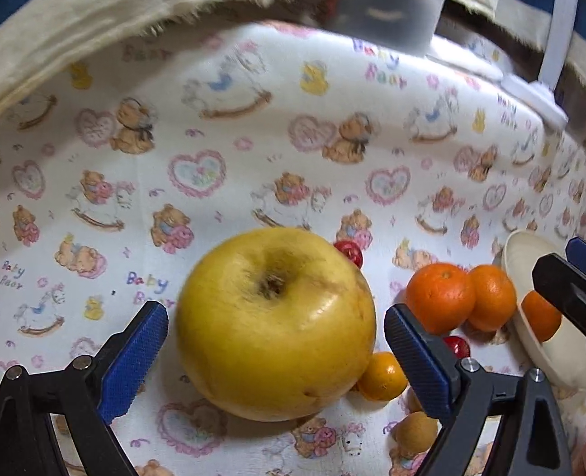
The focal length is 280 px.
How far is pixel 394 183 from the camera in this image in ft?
0.629

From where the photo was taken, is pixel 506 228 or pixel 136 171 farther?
pixel 506 228

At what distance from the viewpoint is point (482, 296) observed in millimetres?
156

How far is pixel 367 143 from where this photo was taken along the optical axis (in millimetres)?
166

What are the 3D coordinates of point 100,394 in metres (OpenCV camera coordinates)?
(-0.051, 0.043, 0.053)

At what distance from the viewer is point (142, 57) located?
4.11 inches

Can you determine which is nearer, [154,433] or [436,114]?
[154,433]

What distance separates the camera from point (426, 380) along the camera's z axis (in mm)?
73

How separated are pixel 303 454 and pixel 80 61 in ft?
0.782

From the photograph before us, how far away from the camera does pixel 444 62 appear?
0.527 ft

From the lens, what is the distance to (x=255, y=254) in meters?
0.106

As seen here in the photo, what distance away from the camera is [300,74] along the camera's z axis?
0.420 ft

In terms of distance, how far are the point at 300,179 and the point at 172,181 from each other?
0.269 feet

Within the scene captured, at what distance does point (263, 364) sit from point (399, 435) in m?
0.094

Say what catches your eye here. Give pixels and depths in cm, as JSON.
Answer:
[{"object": "large yellow apple", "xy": [275, 327], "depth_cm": 8.4}]

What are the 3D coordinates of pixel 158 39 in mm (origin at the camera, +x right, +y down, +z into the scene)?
(-66, -99, 100)

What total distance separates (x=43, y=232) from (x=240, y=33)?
199mm
